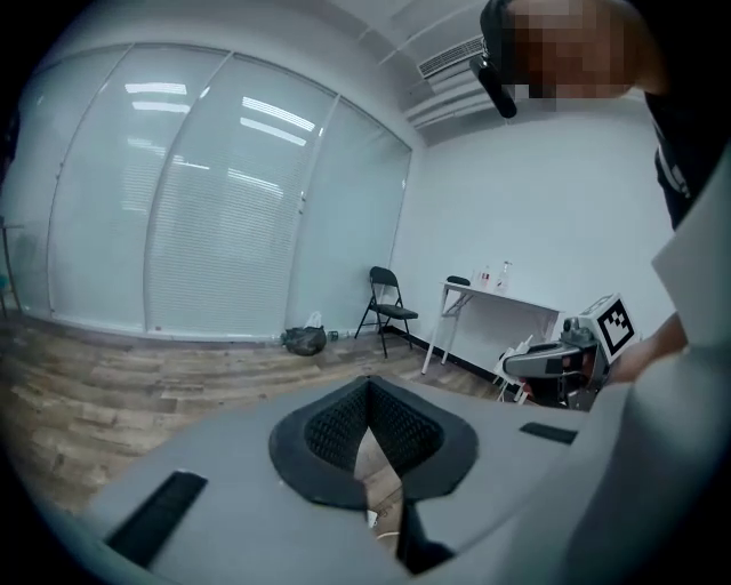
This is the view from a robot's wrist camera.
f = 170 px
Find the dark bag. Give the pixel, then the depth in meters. (305,339), 1.27 m
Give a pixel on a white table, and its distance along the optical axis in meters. (523,301), 0.74 m
